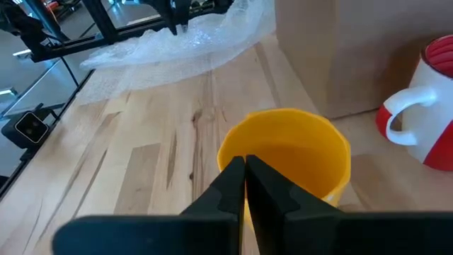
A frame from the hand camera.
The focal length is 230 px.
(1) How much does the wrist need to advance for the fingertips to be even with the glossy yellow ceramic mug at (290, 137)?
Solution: 7.3 cm from the fingertips.
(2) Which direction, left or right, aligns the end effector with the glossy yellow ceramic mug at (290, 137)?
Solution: Right!
